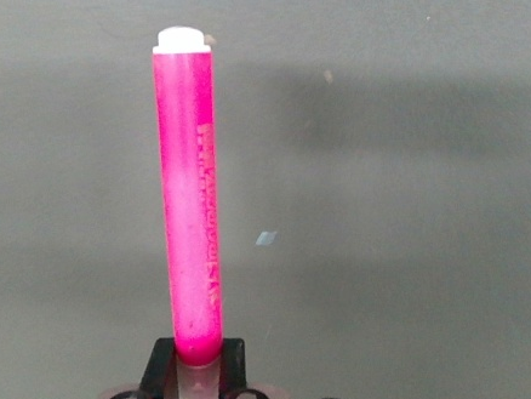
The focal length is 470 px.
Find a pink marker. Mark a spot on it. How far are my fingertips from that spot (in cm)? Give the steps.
Where the fingertips would meet: pixel (201, 386), depth ≈ 16.4 cm
Pink marker: pixel (182, 55), depth ≈ 12.5 cm
Forward = object depth - fingertip depth = 12.5 - 16.4 = -3.9 cm
Right of the fingertips ≈ -0.2 cm
Down from the fingertips ≈ -10.3 cm
Total distance = sqrt(forward^2 + right^2 + down^2) = sqrt((-3.9)^2 + (-0.2)^2 + (-10.3)^2) = 11.0 cm
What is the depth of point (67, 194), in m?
0.23
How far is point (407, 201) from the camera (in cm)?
22.3
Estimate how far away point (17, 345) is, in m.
0.27
